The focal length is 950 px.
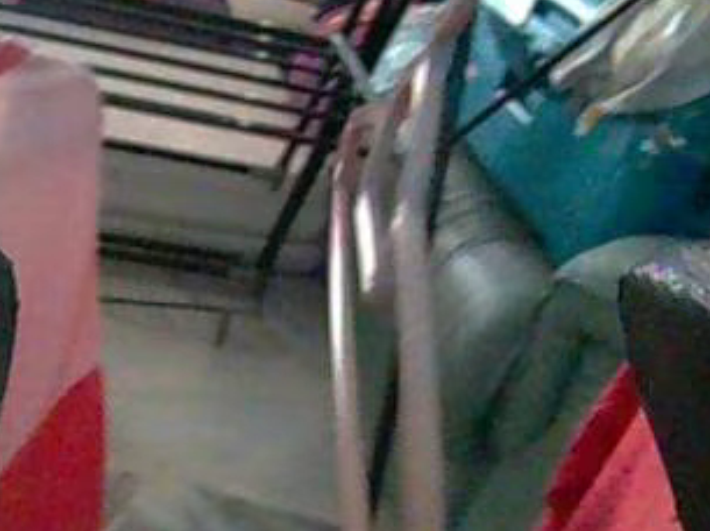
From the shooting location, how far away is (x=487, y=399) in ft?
3.068

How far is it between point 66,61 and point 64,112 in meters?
0.021

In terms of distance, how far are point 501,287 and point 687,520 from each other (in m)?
0.857

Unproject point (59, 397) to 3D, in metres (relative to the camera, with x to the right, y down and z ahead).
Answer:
(-0.139, 0.062, 0.428)

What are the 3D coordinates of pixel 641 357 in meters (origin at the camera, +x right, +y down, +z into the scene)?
(0.030, 0.010, 0.103)

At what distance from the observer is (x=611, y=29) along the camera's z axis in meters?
0.891

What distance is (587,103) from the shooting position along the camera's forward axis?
94.4 cm

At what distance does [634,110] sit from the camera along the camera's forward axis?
2.829ft

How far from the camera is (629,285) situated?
0.345 feet

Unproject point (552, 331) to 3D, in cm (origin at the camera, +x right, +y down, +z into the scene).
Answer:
(17.5, 5.8, 86.4)

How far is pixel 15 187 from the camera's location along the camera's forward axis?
1.155 ft

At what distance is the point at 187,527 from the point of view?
1.118m

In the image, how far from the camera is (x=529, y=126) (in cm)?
107.2

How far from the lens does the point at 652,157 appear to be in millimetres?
853
